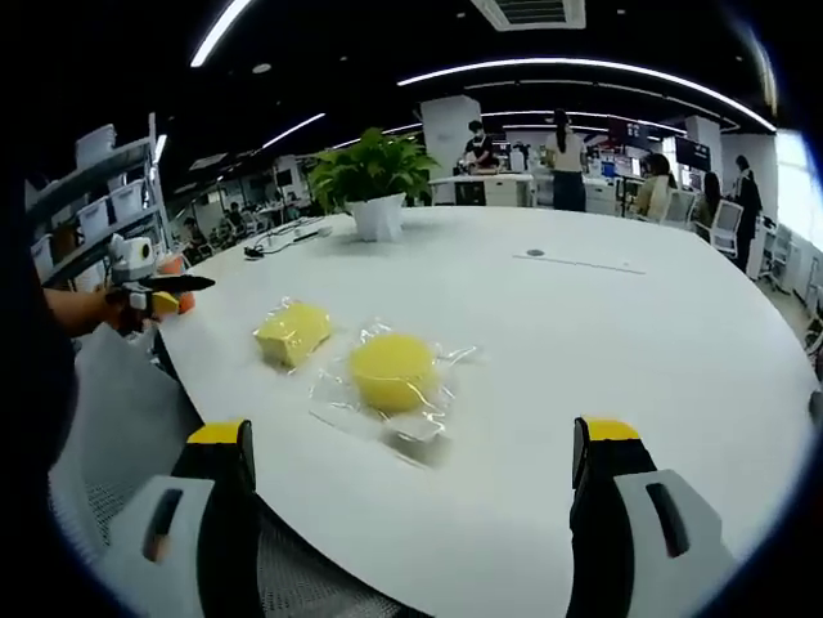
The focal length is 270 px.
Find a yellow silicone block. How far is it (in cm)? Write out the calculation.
Location: (392, 366)
Edge pixels: (359, 388), (431, 355)
Span in the image = sqrt((431 - 359)^2 + (388 - 355)^2) = 79 px
True span: about 7.2 cm
Depth = focal length * true span / span in the image = 270 * 7.2 / 79 = 24.6 cm
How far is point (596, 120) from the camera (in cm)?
396.0
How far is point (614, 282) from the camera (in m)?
0.380
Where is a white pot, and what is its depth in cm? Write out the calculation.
Location: (378, 218)
Edge pixels: (356, 225), (400, 216)
Span in the image = sqrt((400 - 356)^2 + (225 - 216)^2) = 45 px
True span: about 13.1 cm
Depth = focal length * true span / span in the image = 270 * 13.1 / 45 = 78.6 cm
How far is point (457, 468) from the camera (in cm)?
17.9
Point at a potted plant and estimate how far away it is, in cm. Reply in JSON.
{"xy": [383, 177], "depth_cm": 67.2}
